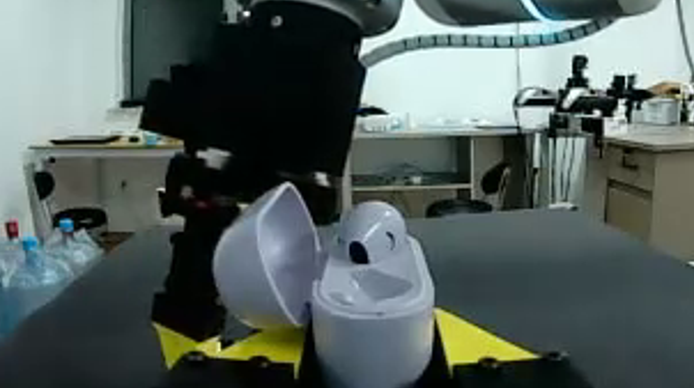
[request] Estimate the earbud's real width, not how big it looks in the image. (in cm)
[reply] 1.6 cm
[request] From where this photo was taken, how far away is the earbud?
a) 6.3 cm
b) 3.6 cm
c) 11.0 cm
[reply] c
